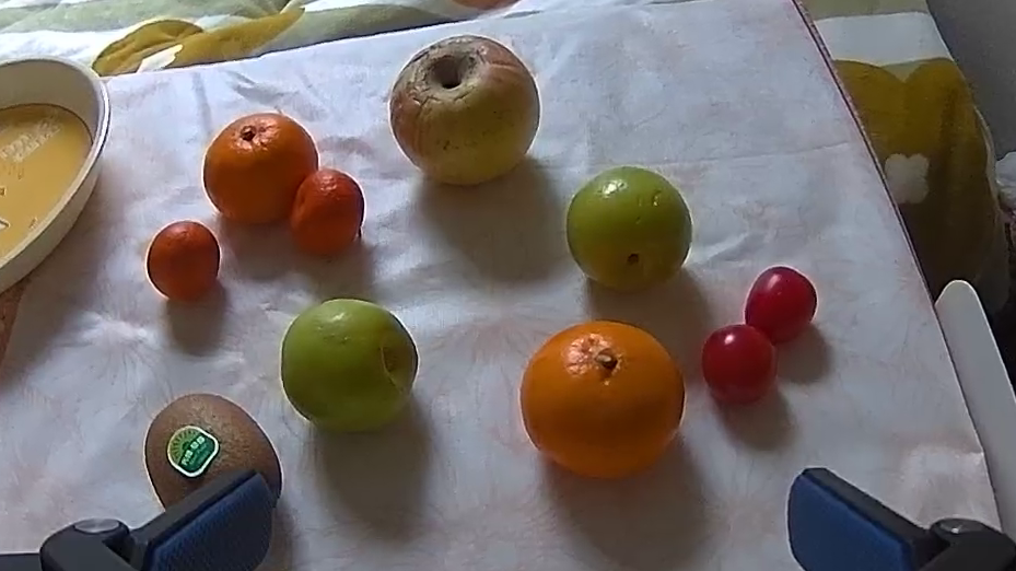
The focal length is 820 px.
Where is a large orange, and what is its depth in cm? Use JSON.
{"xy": [603, 393], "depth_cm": 28.7}
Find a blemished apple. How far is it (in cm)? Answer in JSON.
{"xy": [463, 106], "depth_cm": 36.5}
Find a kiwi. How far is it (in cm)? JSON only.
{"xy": [189, 418], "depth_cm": 29.2}
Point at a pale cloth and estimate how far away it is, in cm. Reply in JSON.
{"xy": [433, 560], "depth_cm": 29.4}
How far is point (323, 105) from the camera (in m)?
0.44
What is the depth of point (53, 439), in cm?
32.1
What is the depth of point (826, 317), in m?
0.35
